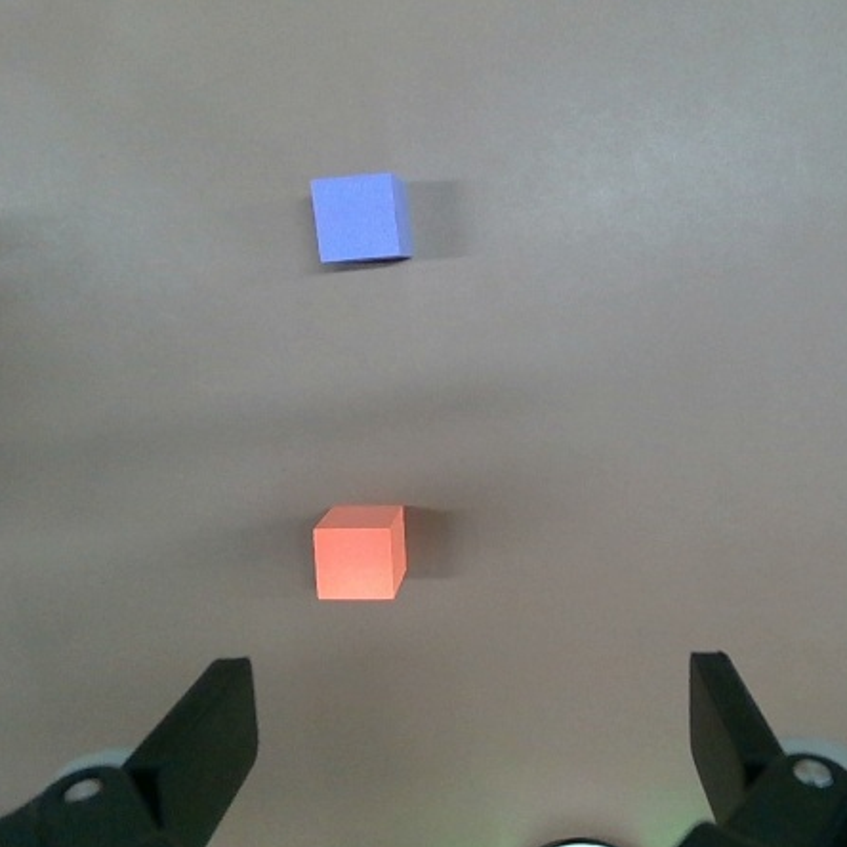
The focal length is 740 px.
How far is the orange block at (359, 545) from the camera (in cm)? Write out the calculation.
Actual size ≈ 7.7 cm
Endpoints: (359, 506), (359, 599)
Apparent size = 599 - 506 = 93 px
Distance = focal length * actual size / apparent size = 740 * 7.7 / 93 = 61.3 cm
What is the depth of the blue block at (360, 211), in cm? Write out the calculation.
Actual size ≈ 6.0 cm
Endpoints: (358, 177), (365, 261)
Apparent size = sqrt((365 - 358)^2 + (261 - 177)^2) = 84 px
Distance = focal length * actual size / apparent size = 740 * 6.0 / 84 = 52.9 cm
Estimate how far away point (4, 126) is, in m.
0.586
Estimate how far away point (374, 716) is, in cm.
67.3
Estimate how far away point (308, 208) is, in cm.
59.2
